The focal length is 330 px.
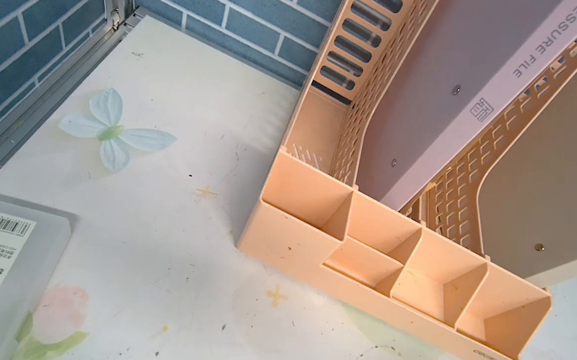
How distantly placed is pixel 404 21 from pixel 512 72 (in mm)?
239

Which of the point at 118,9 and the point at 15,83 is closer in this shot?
the point at 15,83

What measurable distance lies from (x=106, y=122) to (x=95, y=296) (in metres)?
0.196

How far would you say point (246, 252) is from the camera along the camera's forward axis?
0.348 meters

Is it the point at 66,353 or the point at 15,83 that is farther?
the point at 15,83

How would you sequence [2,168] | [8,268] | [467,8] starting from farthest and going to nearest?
[2,168], [467,8], [8,268]

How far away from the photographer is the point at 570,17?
0.680 ft

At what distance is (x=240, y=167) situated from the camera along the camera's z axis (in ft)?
1.376

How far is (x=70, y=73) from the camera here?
1.506 feet

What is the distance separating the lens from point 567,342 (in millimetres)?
452

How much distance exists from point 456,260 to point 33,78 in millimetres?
558

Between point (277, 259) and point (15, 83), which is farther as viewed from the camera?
point (15, 83)

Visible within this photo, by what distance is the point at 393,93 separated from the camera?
399 mm

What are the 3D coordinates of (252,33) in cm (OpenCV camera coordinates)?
(-5.9, -22.0, 56.2)

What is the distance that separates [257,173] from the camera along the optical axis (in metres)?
0.422

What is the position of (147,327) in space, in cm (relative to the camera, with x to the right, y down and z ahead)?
(-12.5, 12.3, 28.3)

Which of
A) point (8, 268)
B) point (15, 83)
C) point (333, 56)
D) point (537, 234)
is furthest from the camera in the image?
point (333, 56)

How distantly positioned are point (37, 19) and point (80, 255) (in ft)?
0.979

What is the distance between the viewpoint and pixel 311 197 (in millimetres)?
346

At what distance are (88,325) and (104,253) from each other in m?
0.062

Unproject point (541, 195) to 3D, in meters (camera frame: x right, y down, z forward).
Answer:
(0.288, 0.018, 0.379)

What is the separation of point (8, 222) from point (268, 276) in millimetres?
233

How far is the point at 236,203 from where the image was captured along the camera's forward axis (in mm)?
387
